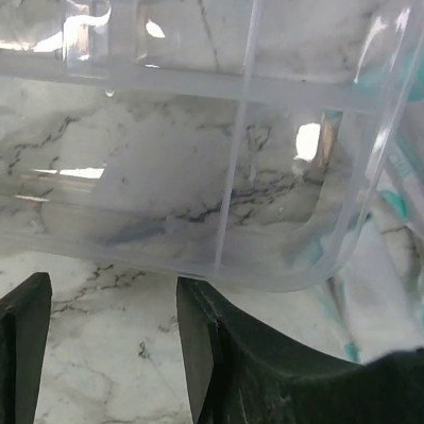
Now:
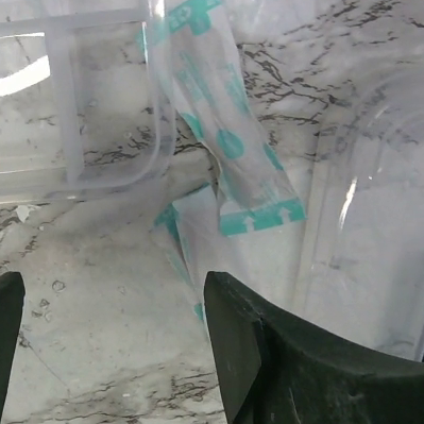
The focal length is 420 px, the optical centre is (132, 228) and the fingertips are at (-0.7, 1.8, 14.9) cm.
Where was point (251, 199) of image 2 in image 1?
out of view
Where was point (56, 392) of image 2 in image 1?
[168, 404]
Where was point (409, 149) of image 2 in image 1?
out of view
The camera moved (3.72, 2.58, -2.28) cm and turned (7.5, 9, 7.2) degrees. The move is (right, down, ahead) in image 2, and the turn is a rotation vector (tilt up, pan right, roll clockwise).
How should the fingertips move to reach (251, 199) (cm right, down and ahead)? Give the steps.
Same point in image 1: out of view, so can't triangulate
Estimated depth ≈ 16.1 cm
Right of the camera = (x - centre x) * depth / focal length = (251 - 132) * 16.1 / 420 = 4.6 cm
Down from the camera = (y - centre y) * depth / focal length = (199 - 228) * 16.1 / 420 = -1.1 cm
From the fingertips = (right, down, depth) - fingertips = (4.6, -1.1, 16.1) - (-0.7, 1.8, 14.9) = (5.3, -2.9, 1.2) cm
Between the fingers? no
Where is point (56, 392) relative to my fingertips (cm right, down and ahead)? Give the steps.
Same point in image 1: (168, 404)
Lens distortion: small
Corrected for the turn = (168, 404) rotated by (-7.5, -9, -7.2) degrees = (129, 469)
Disparity in y = 469 - 392 = 77 px
Pixels from centre = 469 - 228 = 241 px
Depth = (focal length * move down - pixels from centre * move ahead) / disparity = (420 * 2.58 - 241 * (-2.28)) / 77 = (1083.6 - (-549.48)) / 77 = 1633.08 / 77 = 21.2 cm
Right of the camera = (x - centre x) * depth / focal length = (56 - 132) * 21.2 / 420 = -3.8 cm
Down from the camera = (y - centre y) * depth / focal length = (392 - 228) * 21.2 / 420 = 8.3 cm
From the fingertips = (right, down, depth) - fingertips = (-3.8, 8.3, 21.2) - (-0.7, 1.8, 14.9) = (-3.1, 6.5, 6.3) cm
Between the fingers? no
